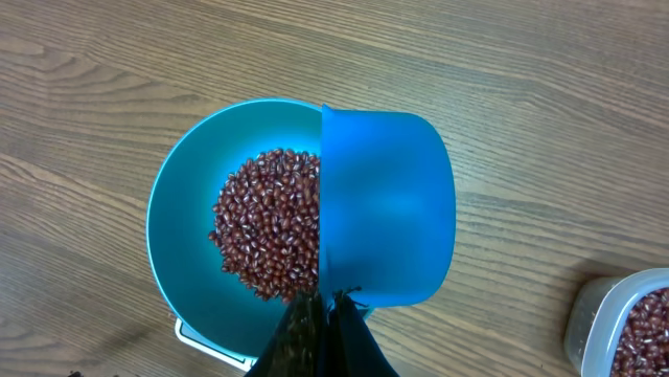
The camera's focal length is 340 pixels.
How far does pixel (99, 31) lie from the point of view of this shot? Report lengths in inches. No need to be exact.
14 inches
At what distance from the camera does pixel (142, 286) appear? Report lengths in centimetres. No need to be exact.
33 centimetres
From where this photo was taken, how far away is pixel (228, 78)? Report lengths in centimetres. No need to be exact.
33 centimetres
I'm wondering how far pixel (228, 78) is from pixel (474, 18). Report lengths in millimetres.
237 millimetres
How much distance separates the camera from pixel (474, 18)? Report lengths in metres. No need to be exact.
0.31 metres
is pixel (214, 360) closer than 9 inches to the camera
No
